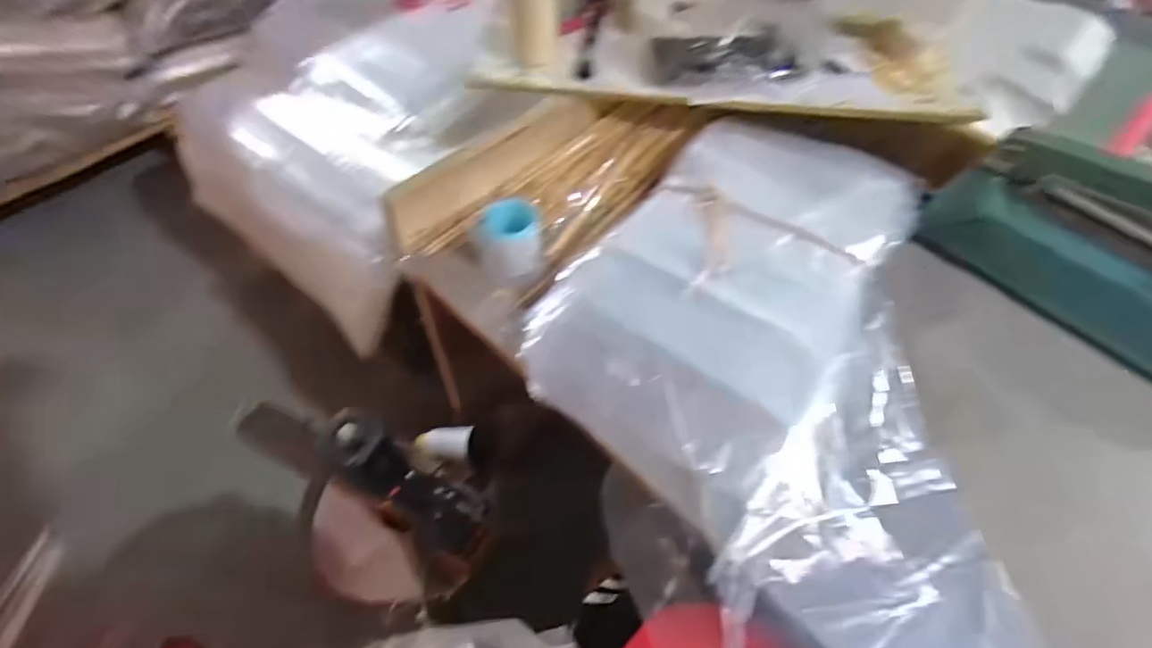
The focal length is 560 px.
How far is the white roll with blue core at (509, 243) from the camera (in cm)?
52.6
